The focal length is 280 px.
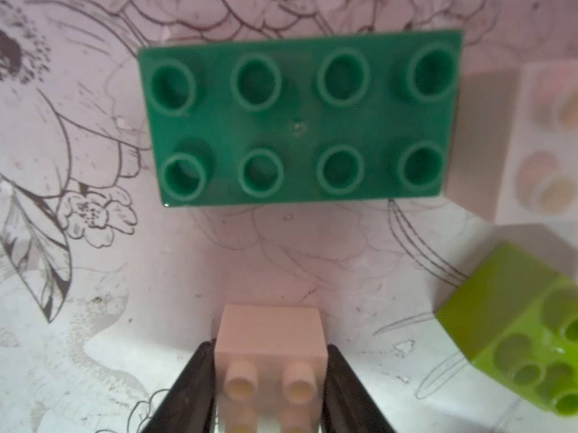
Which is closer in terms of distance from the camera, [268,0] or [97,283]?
[268,0]

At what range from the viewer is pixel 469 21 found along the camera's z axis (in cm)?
6.9

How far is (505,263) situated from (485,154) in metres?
0.037

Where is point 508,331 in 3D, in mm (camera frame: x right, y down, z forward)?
(57, 28, 78)

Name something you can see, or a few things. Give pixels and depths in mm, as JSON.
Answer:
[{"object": "dark green brick", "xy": [299, 119], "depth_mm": 56}, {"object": "lime brick", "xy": [529, 328], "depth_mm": 77}, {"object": "small white brick", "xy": [269, 324], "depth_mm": 87}]

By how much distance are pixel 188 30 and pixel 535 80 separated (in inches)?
3.00

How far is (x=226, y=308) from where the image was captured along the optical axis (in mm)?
93

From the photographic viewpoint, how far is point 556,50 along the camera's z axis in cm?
7.2

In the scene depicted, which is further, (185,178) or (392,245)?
(392,245)

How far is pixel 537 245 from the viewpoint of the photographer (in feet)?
0.299

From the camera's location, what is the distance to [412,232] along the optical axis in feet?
0.289

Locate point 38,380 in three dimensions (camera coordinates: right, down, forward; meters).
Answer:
(-0.098, 0.060, 0.104)

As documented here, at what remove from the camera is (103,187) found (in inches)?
3.11

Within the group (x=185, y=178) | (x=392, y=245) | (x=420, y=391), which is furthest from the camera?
(x=420, y=391)

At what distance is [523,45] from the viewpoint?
0.234 ft

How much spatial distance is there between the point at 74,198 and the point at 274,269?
0.065 m

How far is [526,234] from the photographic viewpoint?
3.53 inches
